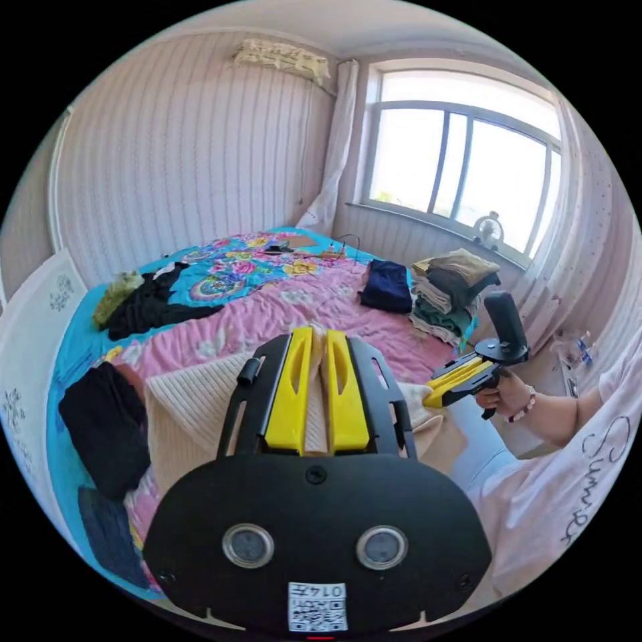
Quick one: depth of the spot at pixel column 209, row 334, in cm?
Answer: 65.6 centimetres or so.
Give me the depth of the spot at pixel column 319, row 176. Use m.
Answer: That's 1.882 metres.
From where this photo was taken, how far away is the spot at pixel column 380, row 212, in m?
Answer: The depth is 1.781 metres.
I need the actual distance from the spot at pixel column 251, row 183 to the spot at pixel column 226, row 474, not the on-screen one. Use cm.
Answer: Roughly 219.5 centimetres.
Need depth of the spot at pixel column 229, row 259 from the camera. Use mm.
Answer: Around 1224 millimetres.
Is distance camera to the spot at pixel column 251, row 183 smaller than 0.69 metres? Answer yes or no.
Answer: no
